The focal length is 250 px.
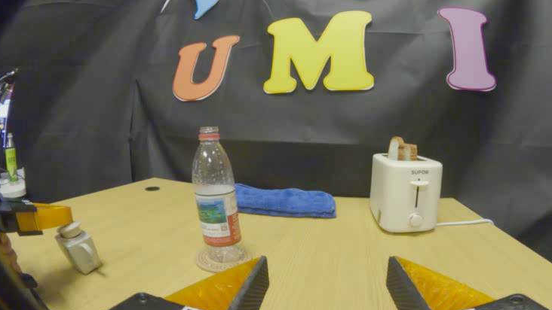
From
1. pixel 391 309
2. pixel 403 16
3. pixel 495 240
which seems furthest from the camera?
pixel 403 16

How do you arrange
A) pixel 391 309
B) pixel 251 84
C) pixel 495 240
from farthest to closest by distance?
pixel 251 84 > pixel 495 240 > pixel 391 309

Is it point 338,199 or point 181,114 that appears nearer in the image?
point 338,199

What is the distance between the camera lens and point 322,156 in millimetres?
743

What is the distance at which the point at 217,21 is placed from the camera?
37.14 inches

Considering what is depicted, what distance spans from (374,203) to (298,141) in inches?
13.26

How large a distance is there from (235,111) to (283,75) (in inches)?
8.78

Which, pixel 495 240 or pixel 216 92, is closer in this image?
pixel 495 240

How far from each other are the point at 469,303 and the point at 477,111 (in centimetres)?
68.9

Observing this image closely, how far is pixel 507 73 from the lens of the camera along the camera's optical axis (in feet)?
1.454

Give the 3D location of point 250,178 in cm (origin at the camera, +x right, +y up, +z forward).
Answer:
(-8.9, -9.1, 86.2)

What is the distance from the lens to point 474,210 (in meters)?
0.534

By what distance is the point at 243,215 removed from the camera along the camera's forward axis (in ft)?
1.871

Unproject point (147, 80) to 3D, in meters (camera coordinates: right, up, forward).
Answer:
(-0.688, 0.445, 1.116)

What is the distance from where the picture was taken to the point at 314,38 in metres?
0.739

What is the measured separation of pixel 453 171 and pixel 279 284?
59.0 centimetres

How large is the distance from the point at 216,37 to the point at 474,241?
3.814 ft

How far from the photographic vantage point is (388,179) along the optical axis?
425 millimetres

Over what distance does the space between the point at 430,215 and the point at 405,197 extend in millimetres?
72

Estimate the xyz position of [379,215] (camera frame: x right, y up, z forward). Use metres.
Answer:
(0.209, -0.139, 0.459)

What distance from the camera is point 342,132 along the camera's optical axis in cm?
70.9

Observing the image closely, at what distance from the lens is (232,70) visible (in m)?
0.889

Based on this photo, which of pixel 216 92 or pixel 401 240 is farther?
pixel 216 92
